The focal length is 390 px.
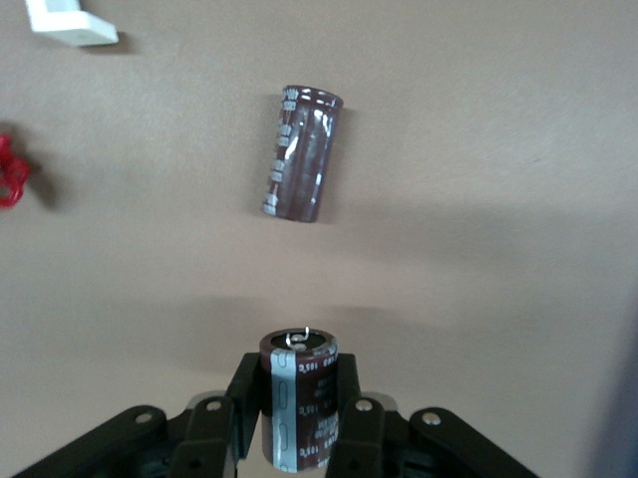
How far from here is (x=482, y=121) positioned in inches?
8.02

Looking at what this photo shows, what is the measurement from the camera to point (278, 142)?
18.0cm

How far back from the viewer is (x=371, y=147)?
205mm

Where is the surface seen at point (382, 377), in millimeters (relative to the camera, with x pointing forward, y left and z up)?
(230, -36, -81)

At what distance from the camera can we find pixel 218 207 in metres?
0.209

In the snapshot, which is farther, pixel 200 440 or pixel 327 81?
pixel 327 81

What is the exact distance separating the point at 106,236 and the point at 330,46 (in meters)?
0.157

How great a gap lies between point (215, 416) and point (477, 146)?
18.0cm

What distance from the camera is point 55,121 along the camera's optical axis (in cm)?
19.9

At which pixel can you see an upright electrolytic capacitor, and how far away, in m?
(298, 403), 0.138 m

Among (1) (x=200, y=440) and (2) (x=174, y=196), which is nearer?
(1) (x=200, y=440)

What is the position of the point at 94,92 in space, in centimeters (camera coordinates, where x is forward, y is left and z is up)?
(19.7, 11.7, 7.8)

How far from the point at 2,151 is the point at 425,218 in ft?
0.714

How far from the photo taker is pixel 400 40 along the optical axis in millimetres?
195

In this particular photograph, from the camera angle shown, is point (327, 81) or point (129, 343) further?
point (129, 343)

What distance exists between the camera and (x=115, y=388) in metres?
0.228

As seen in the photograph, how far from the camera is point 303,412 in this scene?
0.139 m

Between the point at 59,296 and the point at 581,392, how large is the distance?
1.034ft
